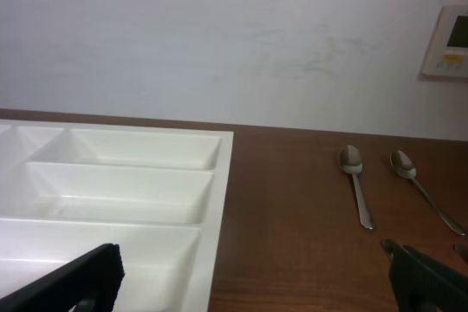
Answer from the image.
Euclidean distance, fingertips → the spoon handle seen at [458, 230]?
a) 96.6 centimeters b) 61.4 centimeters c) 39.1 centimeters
c)
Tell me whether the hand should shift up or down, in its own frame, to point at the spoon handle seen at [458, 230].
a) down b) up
a)
